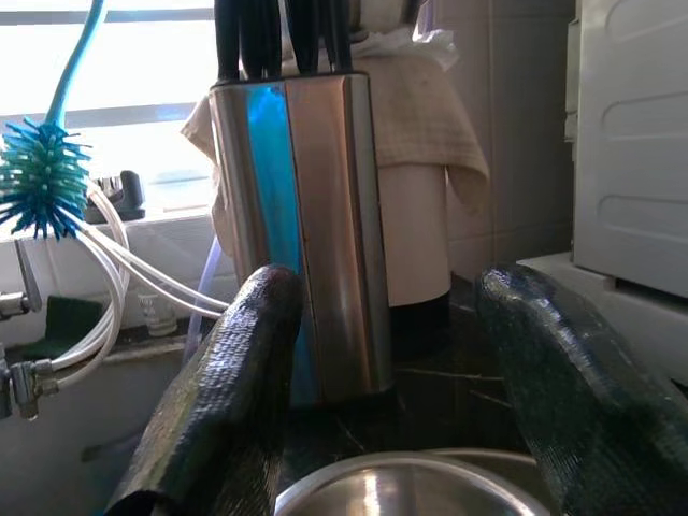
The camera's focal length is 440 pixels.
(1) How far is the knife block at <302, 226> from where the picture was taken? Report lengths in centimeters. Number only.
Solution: 29.1
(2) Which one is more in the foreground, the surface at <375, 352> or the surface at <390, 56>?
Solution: surface at <375, 352>
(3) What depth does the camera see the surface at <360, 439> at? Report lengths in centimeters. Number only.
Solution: 28.5
